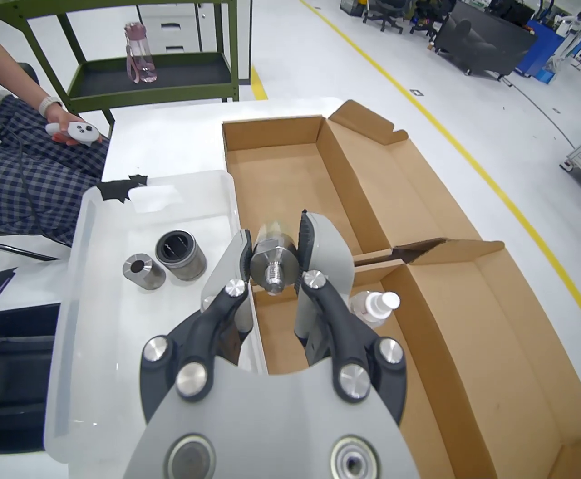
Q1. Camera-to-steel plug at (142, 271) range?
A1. 0.9 feet

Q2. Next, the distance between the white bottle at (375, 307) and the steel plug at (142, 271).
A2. 0.9 feet

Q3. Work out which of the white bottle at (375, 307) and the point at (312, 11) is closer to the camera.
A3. The white bottle at (375, 307)

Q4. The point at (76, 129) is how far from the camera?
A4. 1.7 feet

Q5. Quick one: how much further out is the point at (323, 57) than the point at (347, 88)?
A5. 1.0 feet

